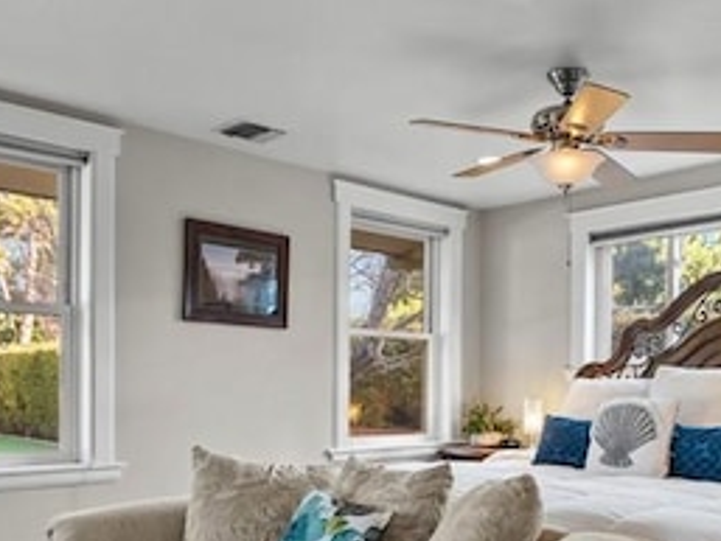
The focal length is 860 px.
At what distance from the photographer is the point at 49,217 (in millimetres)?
4363

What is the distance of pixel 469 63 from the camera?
346 centimetres

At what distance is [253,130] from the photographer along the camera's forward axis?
4507 millimetres

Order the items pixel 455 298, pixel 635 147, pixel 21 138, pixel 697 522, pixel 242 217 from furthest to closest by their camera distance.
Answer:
pixel 455 298 > pixel 242 217 > pixel 21 138 > pixel 635 147 > pixel 697 522

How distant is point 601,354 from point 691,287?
84 centimetres

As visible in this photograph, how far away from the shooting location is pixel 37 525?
4.01 meters

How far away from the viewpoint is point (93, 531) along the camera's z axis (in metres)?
2.67

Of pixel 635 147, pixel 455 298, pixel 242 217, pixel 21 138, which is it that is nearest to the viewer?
pixel 635 147

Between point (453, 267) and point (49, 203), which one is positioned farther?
point (453, 267)

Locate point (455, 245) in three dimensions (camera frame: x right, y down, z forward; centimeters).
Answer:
(67, -15, 596)

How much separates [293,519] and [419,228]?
11.3 feet

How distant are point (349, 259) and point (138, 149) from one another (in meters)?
1.41

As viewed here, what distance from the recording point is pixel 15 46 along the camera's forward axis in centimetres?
358

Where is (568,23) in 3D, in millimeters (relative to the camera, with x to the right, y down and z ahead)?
(729, -837, 3076)

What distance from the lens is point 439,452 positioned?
5589 mm

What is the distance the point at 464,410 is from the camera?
19.3ft

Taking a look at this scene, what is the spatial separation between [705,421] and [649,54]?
1602 mm

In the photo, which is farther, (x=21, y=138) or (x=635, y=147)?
(x=21, y=138)

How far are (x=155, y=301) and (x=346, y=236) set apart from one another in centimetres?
128

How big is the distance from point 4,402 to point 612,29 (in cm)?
307

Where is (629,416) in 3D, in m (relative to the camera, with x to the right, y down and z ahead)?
(1.20, 0.65, 3.67)

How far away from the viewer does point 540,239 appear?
18.8 ft
